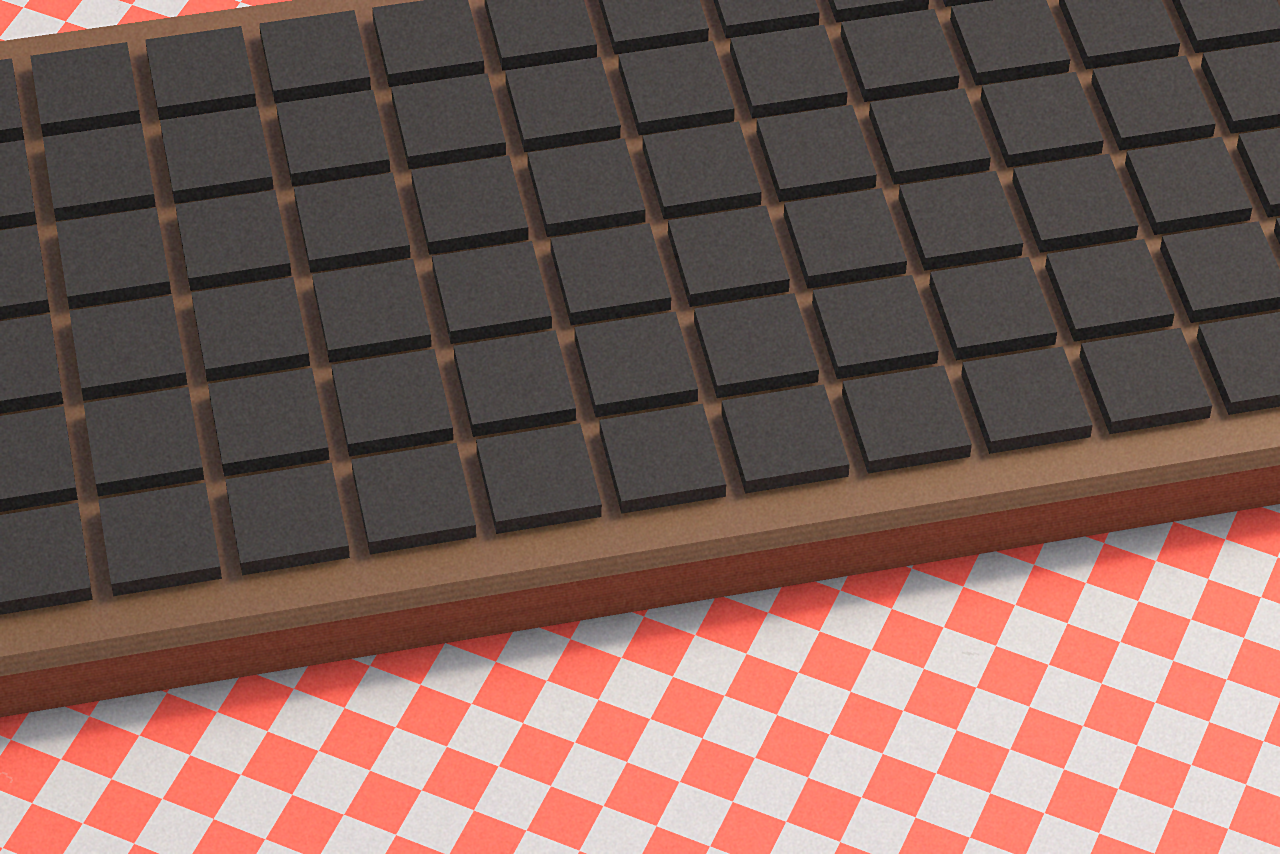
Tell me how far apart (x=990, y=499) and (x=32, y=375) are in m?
0.147

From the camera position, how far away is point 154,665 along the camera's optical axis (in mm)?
527

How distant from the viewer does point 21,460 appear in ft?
1.773

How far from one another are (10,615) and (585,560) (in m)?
0.084

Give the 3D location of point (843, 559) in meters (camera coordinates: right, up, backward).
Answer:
(0.031, -0.020, -0.544)

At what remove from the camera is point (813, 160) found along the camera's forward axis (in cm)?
58.2

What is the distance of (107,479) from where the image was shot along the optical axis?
0.538 meters

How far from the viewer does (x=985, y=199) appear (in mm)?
576

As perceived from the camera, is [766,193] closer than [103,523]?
No

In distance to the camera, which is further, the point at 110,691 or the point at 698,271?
the point at 698,271

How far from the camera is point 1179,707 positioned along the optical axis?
535 mm

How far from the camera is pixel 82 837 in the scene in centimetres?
51.8

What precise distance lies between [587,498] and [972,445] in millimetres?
60

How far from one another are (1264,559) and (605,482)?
0.102 meters

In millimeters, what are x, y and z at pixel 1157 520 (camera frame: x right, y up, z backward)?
(79, -14, -553)

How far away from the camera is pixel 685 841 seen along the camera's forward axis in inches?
20.43

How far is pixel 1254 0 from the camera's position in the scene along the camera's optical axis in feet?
1.989

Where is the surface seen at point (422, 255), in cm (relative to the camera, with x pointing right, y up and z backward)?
(-3.4, 2.7, -57.2)

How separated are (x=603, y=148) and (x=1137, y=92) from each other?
8.9 cm

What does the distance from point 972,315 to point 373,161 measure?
10.0cm
